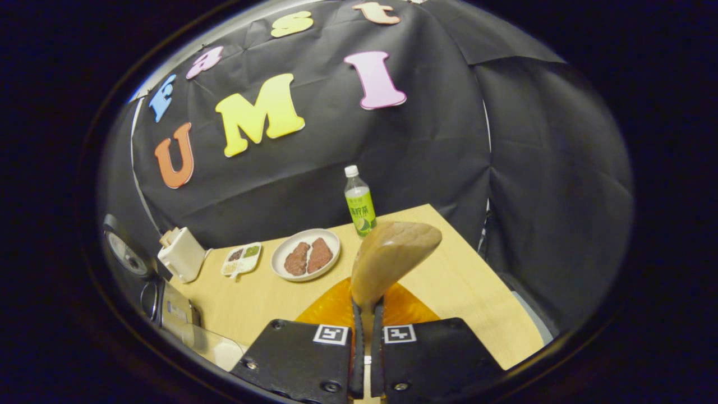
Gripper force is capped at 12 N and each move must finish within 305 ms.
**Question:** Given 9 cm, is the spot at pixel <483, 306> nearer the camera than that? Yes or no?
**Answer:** No

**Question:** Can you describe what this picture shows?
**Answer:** A gripper holds a wooden object over a table with a plate of brown meat-like pieces, a small divided dish and a drink bottle, in front of a black backdrop with colourful letters.

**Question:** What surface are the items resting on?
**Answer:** They are on a light wooden table.

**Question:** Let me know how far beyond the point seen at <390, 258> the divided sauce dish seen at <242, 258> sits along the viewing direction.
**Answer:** It's 39.7 cm farther away.

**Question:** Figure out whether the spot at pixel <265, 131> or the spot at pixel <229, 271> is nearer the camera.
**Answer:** The spot at pixel <229, 271>, I think.

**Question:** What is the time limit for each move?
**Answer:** 305 ms

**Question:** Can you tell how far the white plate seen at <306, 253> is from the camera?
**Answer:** Somewhere near 46.5 cm.

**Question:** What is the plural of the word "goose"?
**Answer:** Geese

